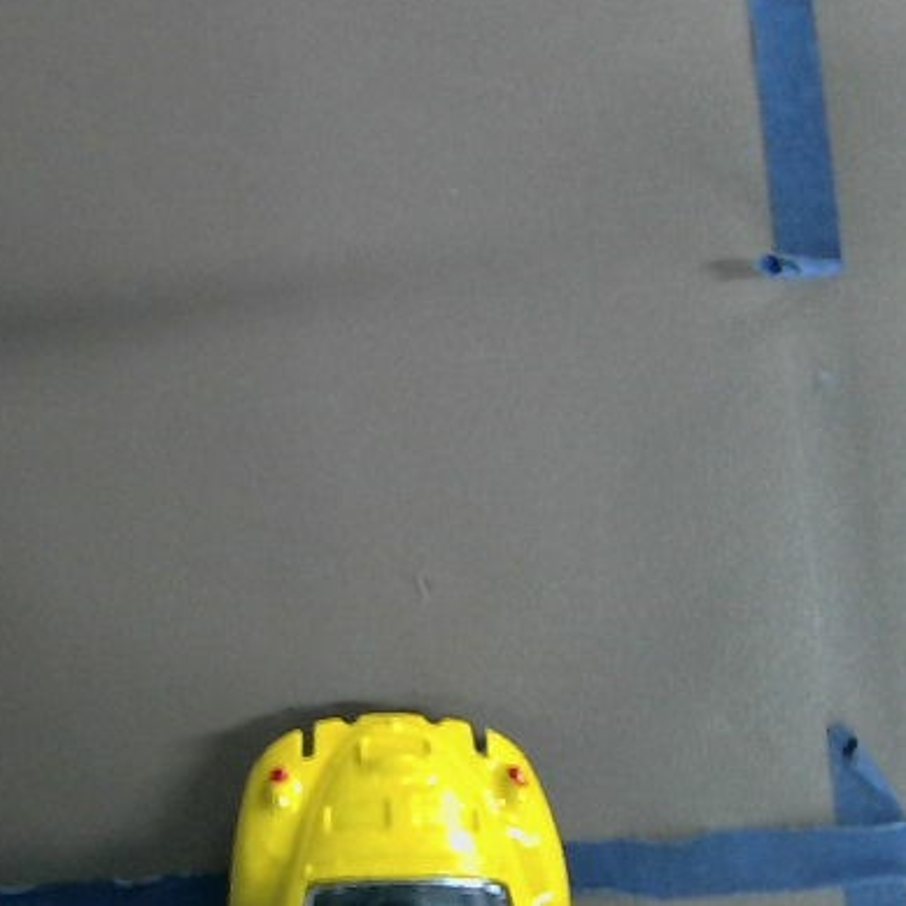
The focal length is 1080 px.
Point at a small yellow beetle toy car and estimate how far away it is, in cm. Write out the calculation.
Position in the image: (401, 886)
Opposite edges: (231, 869), (564, 869)
Size in pixels = 564 - 231 = 333 px
Physical size ~ 4.5 cm
Depth = focal length * physical size / size in pixels = 1080 * 4.5 / 333 = 14.6 cm
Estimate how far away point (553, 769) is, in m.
0.166
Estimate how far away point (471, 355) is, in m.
0.169
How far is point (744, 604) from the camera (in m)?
0.167
